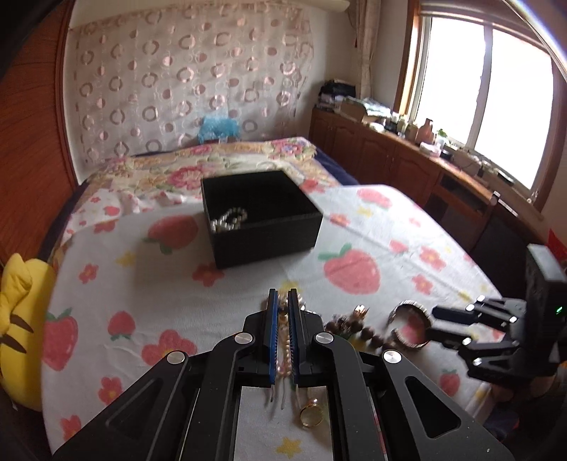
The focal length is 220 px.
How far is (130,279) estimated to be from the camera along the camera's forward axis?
0.685 ft

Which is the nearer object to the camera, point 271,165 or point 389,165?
point 271,165

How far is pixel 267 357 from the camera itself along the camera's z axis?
0.234 feet

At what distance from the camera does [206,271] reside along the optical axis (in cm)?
23.7

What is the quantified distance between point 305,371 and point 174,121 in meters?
2.12

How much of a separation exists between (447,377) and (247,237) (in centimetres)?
27.6

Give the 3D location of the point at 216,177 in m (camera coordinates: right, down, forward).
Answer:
(-0.094, -0.090, 0.289)

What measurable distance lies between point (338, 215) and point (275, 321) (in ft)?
0.94

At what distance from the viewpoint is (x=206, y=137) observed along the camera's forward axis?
172.2 cm

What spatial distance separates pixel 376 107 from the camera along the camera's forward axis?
1441 mm

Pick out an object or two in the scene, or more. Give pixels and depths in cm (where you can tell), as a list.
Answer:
- gold ring (311, 416)
- black box (266, 231): 22.6 cm
- wooden cabinet (408, 163): 122.9 cm
- yellow plush toy (18, 319)
- pearl necklace (284, 369)

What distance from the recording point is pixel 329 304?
22.2 centimetres

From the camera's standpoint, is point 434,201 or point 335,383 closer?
point 335,383

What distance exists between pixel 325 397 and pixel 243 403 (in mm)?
68

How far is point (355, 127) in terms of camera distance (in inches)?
62.01

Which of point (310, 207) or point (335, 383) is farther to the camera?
point (310, 207)

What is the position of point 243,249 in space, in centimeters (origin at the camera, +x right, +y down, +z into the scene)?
(-4.3, 0.9, 23.3)

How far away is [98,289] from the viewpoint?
188 mm
